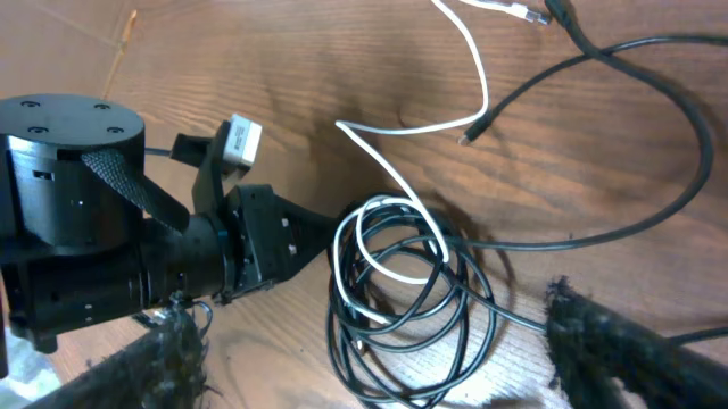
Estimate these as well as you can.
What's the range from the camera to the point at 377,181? ~316 mm
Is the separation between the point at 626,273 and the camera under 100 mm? no
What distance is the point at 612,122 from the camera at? ~225 mm
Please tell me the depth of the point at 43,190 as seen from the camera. ~150 mm
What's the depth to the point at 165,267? ~209 mm
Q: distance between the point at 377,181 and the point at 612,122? ~171 mm
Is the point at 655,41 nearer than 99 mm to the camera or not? no
